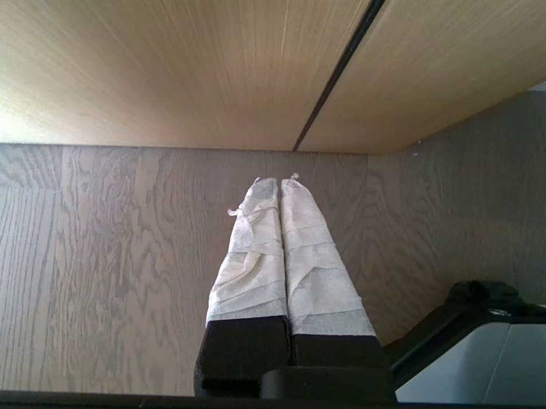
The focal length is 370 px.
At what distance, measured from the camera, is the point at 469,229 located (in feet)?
2.089

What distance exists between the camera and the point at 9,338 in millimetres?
583

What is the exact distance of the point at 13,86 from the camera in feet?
1.012

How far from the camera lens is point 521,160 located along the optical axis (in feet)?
2.123

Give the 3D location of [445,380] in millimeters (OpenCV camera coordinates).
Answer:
(169, 174, 375)

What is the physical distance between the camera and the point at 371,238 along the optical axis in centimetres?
62.7

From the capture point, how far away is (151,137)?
1.701 ft

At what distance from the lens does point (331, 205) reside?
0.626 m

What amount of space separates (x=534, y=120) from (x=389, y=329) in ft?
1.393

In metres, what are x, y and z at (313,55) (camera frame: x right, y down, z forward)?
(0.027, -0.102, 0.255)

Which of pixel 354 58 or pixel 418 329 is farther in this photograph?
pixel 418 329

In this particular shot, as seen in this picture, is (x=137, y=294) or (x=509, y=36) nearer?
(x=509, y=36)

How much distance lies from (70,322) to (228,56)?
1.801 ft

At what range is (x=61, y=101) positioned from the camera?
35.3cm

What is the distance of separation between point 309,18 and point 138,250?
50.0 centimetres

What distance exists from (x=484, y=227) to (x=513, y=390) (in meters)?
0.322

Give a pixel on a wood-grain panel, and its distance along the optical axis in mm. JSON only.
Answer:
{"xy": [158, 69], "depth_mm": 276}

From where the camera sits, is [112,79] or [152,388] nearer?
[112,79]
